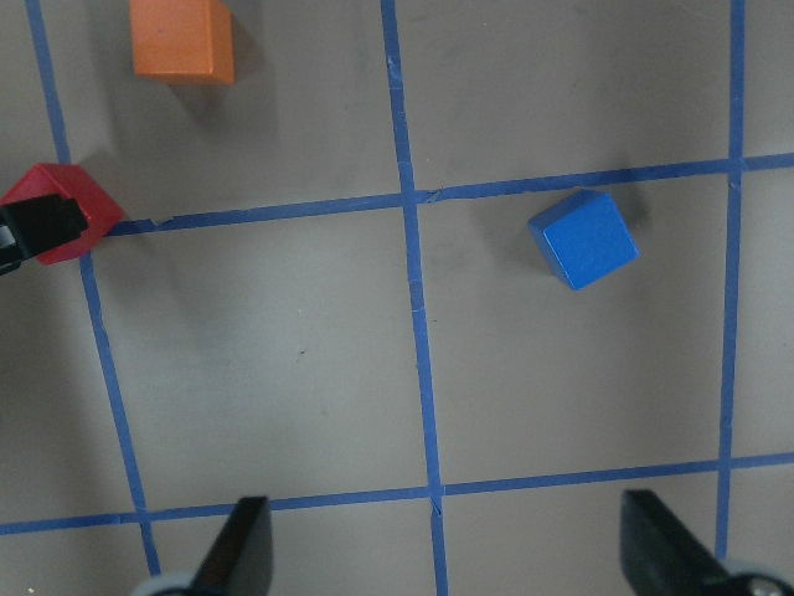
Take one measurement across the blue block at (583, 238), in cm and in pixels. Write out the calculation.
Actual size ≈ 5.9 cm
Opposite edges: (563, 201), (604, 275)
Size in pixels = √((604 − 563)² + (275 − 201)²) = 85 px
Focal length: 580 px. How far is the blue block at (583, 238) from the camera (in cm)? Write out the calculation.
Depth = focal length × actual size / size in pixels = 580 × 5.9 / 85 = 40.3 cm
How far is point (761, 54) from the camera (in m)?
0.40
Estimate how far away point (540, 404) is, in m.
0.46
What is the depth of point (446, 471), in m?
0.47
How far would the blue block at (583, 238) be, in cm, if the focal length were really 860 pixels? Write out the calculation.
Depth = focal length × actual size / size in pixels = 860 × 5.9 / 85 = 59.7 cm
